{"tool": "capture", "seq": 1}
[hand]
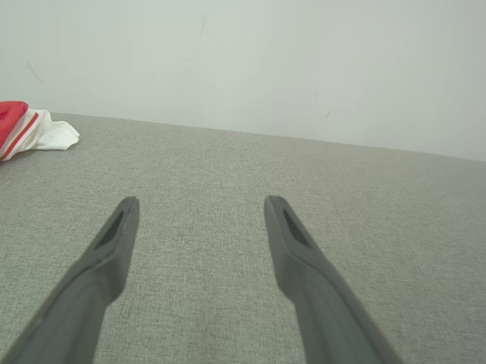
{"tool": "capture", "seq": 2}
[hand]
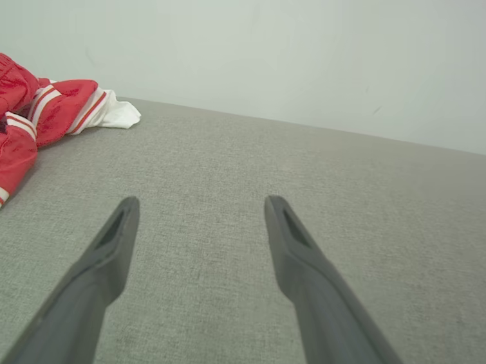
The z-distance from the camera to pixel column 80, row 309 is 6.5 centimeters.
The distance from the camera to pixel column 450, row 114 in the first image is 69.1 centimeters.
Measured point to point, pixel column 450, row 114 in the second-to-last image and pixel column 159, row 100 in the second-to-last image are 58.7 centimeters apart.
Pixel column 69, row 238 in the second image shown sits 21.6 centimeters from the camera.
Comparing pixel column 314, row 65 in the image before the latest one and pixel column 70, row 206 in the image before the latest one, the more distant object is pixel column 314, row 65 in the image before the latest one.
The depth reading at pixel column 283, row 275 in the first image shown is 8.8 centimeters.
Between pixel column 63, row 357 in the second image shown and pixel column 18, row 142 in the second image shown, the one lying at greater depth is pixel column 18, row 142 in the second image shown.
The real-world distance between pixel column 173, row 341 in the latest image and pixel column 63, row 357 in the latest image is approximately 13.5 centimeters.
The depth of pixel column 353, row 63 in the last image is 62.4 centimeters.
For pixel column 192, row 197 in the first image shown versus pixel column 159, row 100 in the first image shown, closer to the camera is pixel column 192, row 197 in the first image shown.
